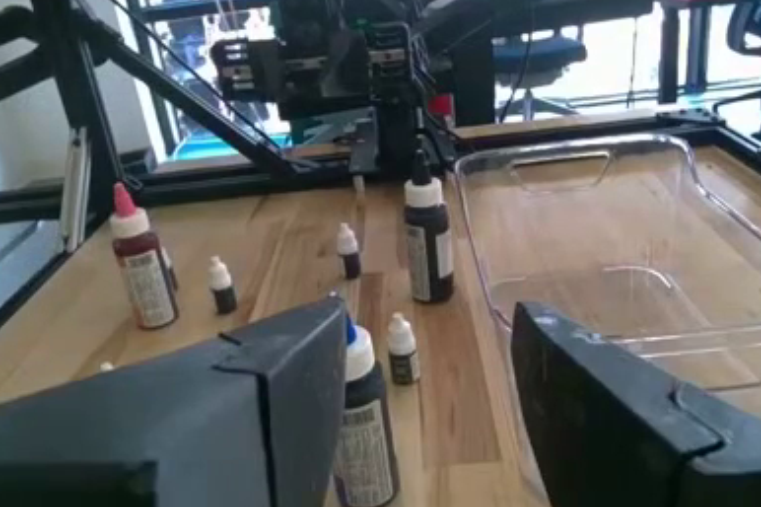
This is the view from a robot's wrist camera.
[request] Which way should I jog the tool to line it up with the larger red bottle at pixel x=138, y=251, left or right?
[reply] Left.
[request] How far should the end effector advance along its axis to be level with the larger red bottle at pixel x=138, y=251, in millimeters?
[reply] Around 355 millimeters.
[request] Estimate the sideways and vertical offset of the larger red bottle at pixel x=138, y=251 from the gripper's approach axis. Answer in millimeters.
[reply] 193 millimeters to the left, 142 millimeters down.
